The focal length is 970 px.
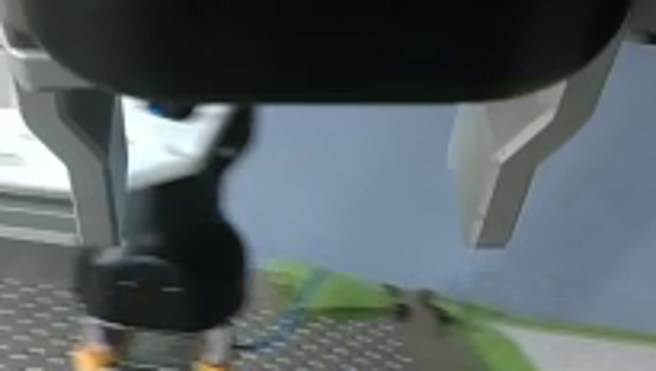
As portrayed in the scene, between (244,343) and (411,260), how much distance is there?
0.750ft

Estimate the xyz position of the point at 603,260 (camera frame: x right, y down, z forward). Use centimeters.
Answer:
(22.2, 6.1, 82.2)

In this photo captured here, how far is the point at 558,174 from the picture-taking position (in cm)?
91.5

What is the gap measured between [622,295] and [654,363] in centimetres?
9.5

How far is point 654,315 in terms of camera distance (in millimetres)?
782

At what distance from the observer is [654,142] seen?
98.7cm

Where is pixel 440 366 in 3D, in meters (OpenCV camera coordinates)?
(0.068, 0.111, 0.608)

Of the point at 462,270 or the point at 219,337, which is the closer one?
the point at 219,337

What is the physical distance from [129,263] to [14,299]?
23.1 cm

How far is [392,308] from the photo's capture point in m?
0.676

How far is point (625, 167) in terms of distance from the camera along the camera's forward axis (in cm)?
94.2

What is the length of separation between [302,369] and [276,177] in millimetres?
265

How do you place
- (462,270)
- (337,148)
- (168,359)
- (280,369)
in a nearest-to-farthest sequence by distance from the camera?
(168,359), (280,369), (462,270), (337,148)

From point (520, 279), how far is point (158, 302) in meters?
0.463

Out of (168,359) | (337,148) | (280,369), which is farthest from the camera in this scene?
(337,148)

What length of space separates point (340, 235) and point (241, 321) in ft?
0.626

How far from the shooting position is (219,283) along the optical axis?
0.379 meters

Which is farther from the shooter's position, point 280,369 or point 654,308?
point 654,308

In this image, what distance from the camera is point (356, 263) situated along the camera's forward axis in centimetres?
75.0

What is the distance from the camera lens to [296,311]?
0.633 metres

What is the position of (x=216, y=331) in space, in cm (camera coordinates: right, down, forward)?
(-4.7, 6.1, 40.3)

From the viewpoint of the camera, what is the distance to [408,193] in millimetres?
835
